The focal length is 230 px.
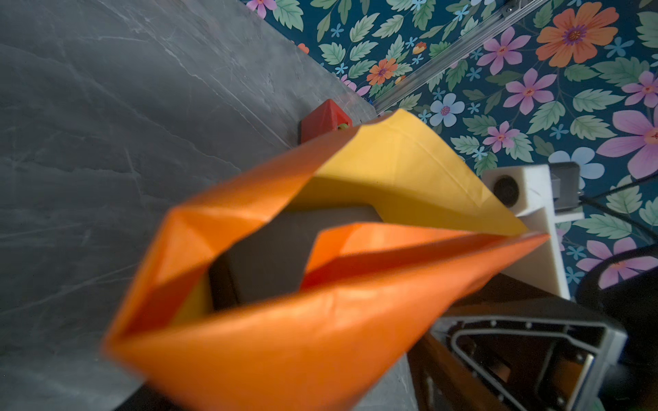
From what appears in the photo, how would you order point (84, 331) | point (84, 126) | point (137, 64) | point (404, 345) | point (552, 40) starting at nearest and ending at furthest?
1. point (404, 345)
2. point (84, 331)
3. point (84, 126)
4. point (137, 64)
5. point (552, 40)

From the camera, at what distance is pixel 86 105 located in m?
0.173

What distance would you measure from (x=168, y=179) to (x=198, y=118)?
0.253 feet

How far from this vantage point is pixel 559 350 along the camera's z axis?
9.8cm

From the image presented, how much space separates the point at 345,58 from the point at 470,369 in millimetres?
607

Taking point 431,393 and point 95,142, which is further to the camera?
point 95,142

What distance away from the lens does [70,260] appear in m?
0.141

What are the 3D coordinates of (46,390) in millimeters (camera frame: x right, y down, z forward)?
(-142, 90, 120)

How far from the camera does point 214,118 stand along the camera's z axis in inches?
10.12

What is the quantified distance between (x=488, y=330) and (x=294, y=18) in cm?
53.4

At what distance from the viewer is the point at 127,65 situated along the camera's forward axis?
0.671 ft

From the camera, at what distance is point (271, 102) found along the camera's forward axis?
1.135ft

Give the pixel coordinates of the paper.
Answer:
(320, 338)

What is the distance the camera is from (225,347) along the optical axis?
0.042m

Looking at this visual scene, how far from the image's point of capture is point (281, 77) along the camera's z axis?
386 mm

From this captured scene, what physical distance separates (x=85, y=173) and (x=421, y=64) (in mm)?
755

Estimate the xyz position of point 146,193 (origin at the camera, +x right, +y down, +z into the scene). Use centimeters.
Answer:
(-13.7, -1.0, 18.4)

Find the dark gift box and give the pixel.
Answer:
(270,256)

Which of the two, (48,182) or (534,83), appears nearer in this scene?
(48,182)
